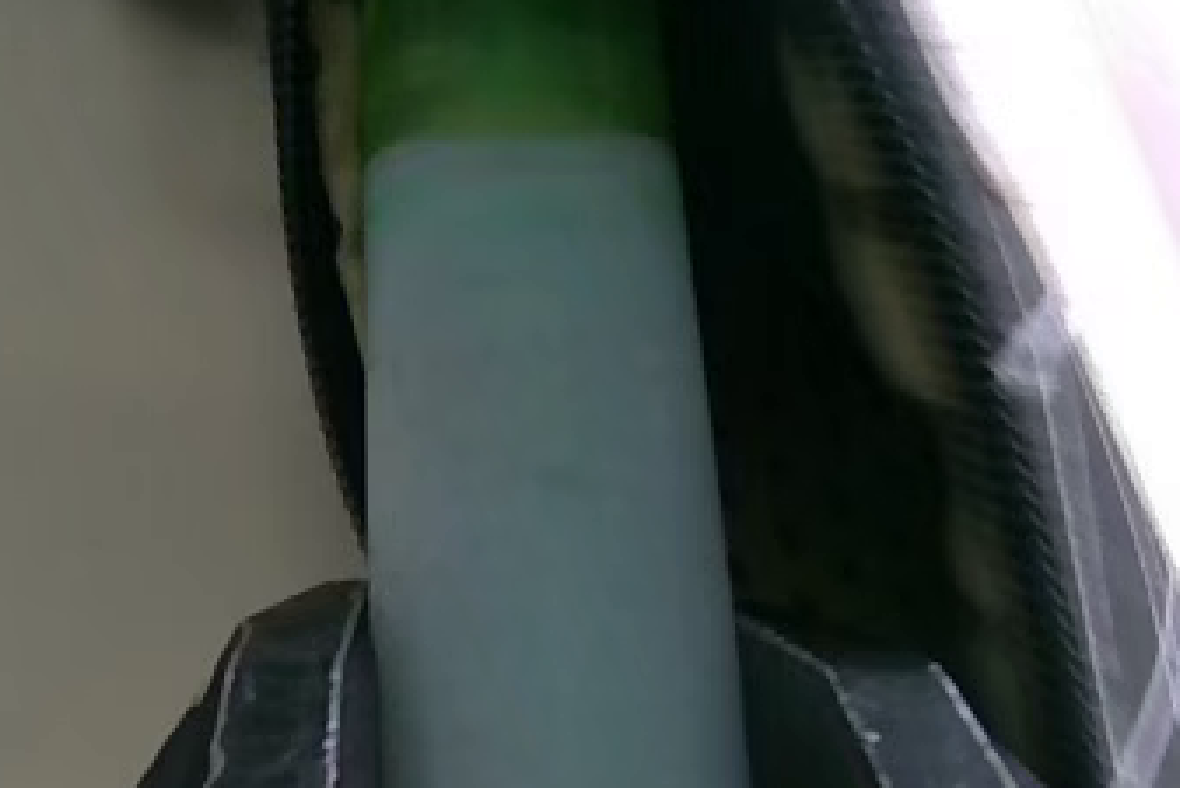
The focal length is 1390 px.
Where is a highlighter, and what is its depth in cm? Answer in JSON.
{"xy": [558, 663], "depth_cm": 8.3}
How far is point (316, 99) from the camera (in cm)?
11.0
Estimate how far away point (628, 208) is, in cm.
9.7
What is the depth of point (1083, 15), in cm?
25.8
